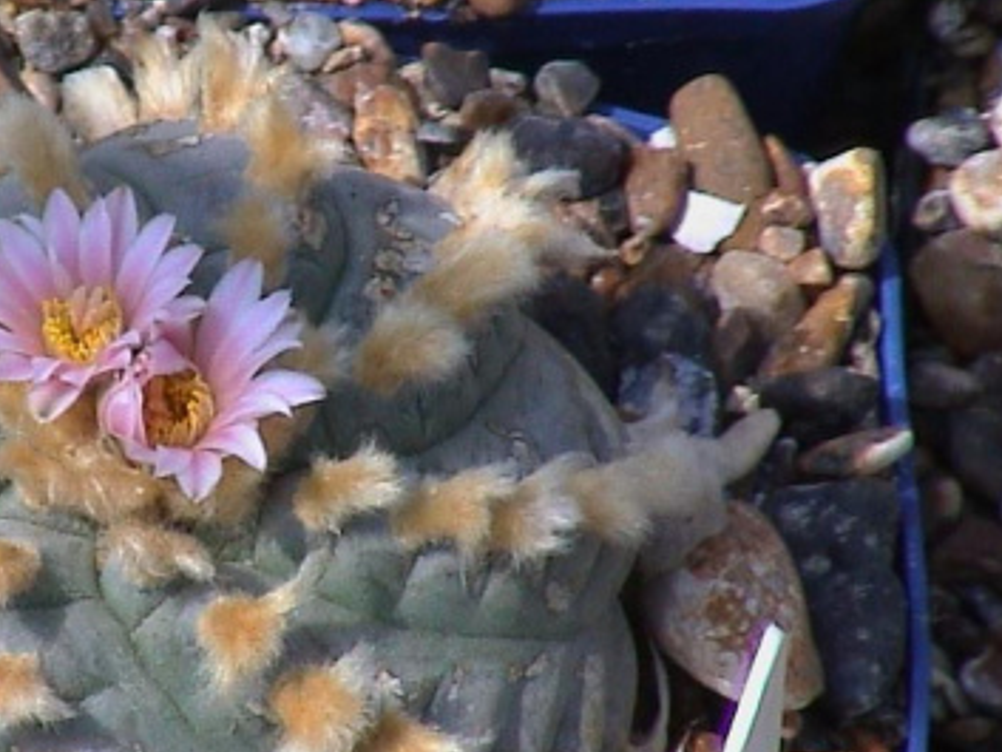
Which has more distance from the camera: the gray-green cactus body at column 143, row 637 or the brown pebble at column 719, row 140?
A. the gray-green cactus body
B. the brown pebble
B. the brown pebble
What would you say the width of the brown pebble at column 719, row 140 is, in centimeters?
0.8 cm
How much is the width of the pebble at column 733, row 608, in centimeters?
1.4 cm
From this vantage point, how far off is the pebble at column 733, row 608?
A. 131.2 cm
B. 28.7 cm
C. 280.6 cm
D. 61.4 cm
B. 28.7 cm
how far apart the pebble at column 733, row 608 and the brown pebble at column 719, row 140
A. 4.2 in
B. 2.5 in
B. 2.5 in
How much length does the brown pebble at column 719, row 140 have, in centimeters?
1.4 cm
